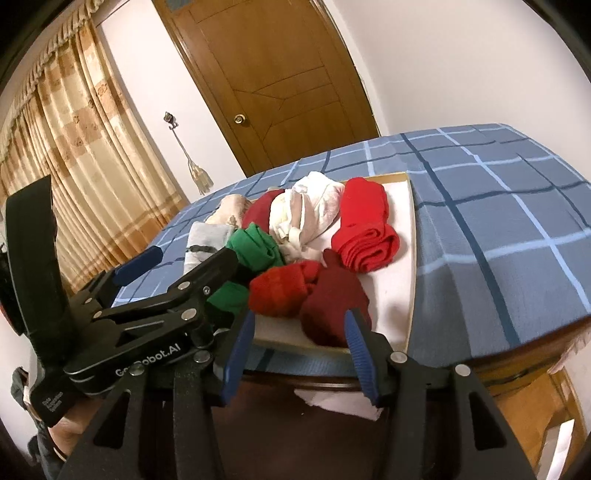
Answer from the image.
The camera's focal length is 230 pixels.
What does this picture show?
Your black gripper is in front of a table with a blue checked cloth, where a shallow white box holds rolled and bundled fabric items in red, green, white and beige, with a wooden door and a curtain behind.
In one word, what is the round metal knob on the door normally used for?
Opening
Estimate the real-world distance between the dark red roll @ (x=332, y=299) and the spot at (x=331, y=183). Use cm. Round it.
20
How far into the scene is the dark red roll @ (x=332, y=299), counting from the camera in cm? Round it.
16
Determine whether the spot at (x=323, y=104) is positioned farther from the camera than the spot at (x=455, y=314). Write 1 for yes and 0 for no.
1
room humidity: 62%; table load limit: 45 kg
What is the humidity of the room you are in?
62%
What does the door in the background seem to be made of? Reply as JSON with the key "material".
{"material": "wood"}
